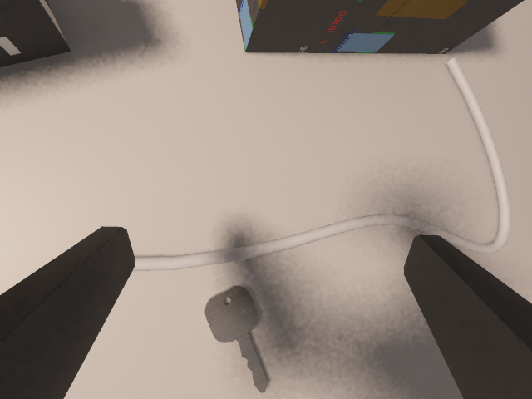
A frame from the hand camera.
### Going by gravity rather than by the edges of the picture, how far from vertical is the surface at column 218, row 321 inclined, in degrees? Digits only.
90

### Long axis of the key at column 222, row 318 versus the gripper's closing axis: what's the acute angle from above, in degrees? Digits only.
66

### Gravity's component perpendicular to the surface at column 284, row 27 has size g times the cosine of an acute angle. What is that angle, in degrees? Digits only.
90

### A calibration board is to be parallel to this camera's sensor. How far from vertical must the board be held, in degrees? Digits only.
73

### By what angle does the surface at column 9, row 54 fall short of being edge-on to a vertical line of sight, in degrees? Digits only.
0

